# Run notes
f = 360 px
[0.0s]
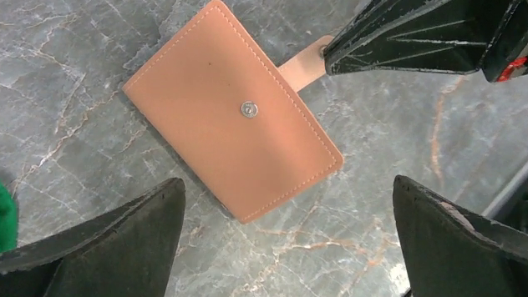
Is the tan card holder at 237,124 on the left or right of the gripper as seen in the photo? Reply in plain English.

Left for the tan card holder at 237,124.

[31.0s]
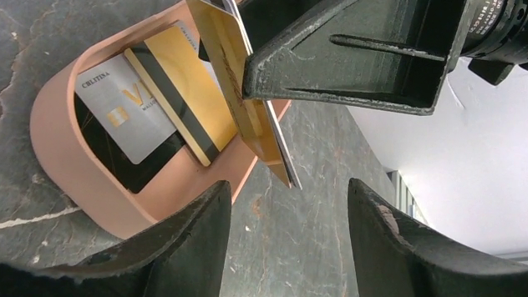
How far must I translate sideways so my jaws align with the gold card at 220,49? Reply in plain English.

2.6cm left or so.

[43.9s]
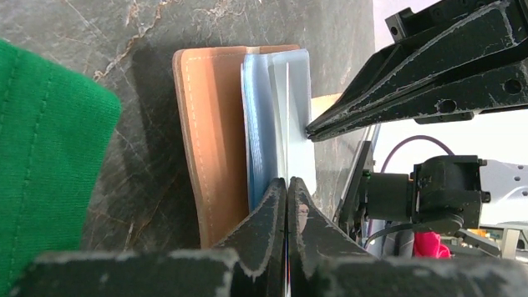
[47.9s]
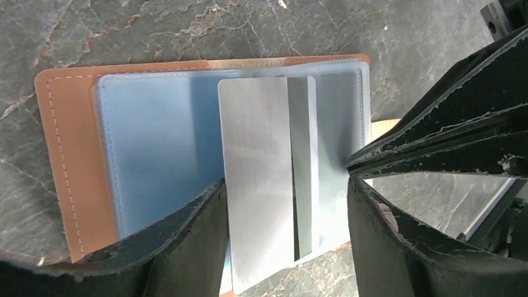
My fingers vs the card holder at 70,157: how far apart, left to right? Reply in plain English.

Estimate: 7.4cm left.

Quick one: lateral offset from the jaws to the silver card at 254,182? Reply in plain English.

1.4cm left to line up with the silver card at 254,182.

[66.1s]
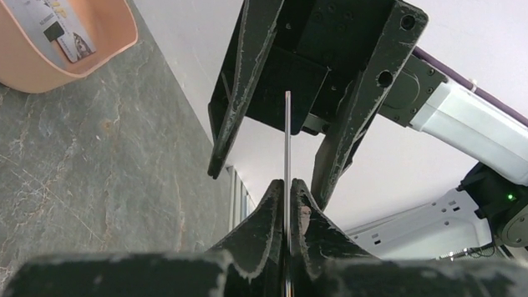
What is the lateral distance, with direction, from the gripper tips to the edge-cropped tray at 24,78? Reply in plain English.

17.1cm left, roughly.

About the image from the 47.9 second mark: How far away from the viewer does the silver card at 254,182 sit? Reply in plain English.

Close to 15.2cm.

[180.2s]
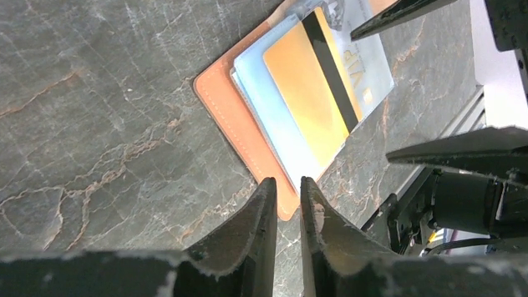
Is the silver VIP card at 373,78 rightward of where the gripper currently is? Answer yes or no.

yes

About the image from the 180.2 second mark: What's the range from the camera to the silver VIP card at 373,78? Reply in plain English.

About 25.9cm.

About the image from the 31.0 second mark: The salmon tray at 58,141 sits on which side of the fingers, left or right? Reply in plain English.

Left, as far as I can tell.

